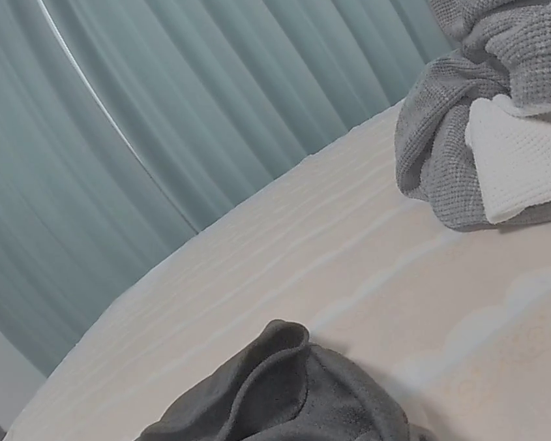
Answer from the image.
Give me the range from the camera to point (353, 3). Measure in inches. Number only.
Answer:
47.8
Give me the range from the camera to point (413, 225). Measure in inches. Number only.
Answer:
8.2
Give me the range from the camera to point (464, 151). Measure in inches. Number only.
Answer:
6.8
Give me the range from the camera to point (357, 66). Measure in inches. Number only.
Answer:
50.3
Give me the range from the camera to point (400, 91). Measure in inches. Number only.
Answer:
50.6
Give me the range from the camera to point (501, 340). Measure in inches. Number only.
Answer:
3.6
